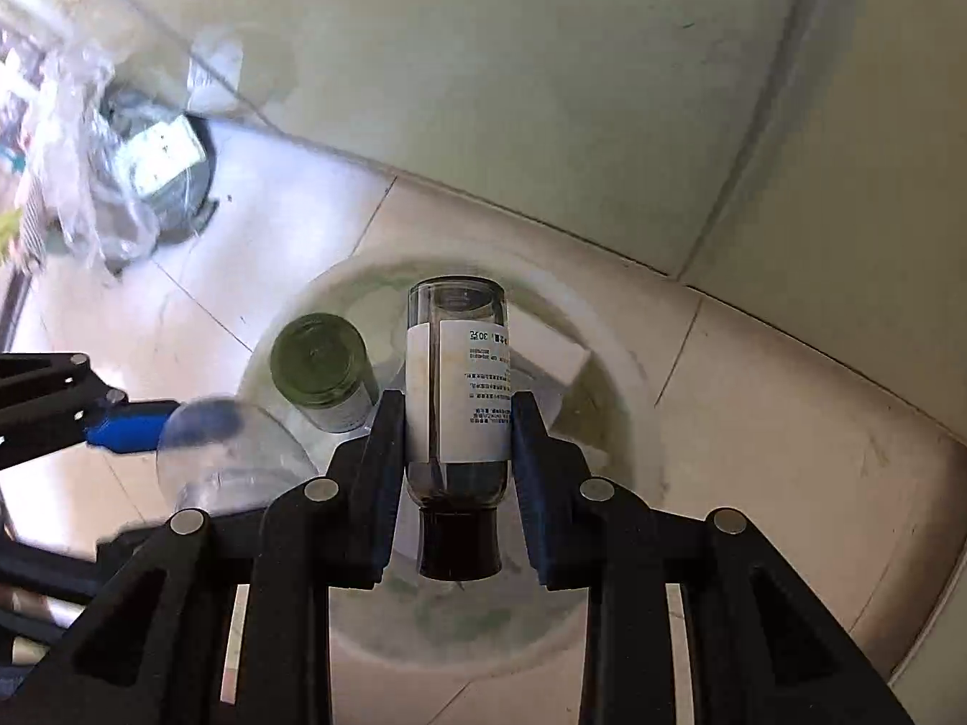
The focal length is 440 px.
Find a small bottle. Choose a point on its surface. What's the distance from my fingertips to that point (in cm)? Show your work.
Where the fingertips would meet: pixel (456, 420), depth ≈ 12.9 cm
Small bottle: pixel (458, 394), depth ≈ 10.7 cm
Forward = object depth - fingertip depth = 10.7 - 12.9 = -2.2 cm
Right of the fingertips ≈ 0.0 cm
Down from the fingertips ≈ -1.3 cm
Total distance = √(forward² + right² + down²) = √((-2.2)² + 0.0² + (-1.3)²) = 2.6 cm
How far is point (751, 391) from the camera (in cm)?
21.9
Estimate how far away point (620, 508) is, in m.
0.070
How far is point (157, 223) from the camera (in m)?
0.411
